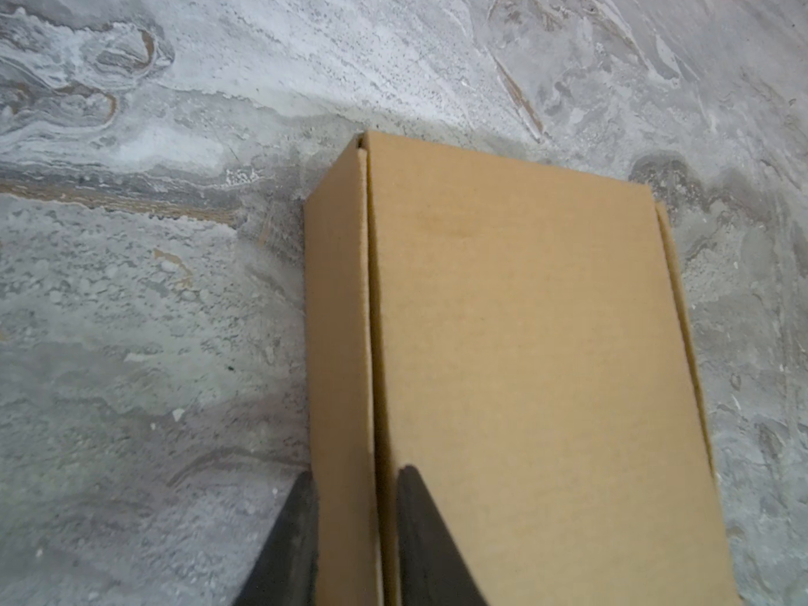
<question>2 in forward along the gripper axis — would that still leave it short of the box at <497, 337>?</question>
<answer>No</answer>
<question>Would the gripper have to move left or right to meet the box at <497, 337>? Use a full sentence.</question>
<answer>To grasp the box at <497, 337>, the jaws have to slide right.</answer>
